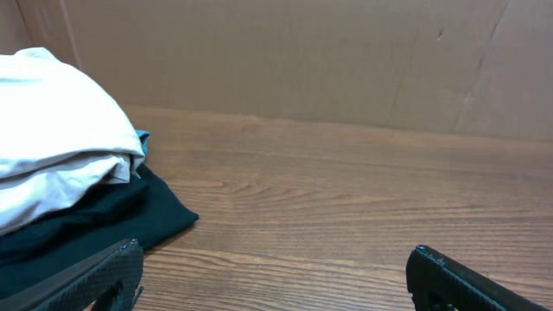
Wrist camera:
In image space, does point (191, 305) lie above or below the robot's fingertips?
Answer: below
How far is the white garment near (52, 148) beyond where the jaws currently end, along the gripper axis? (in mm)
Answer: 138 mm
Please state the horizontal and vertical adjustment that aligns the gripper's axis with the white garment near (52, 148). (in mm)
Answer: left by 187 mm / down by 23 mm
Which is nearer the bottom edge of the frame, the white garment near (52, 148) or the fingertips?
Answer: the fingertips
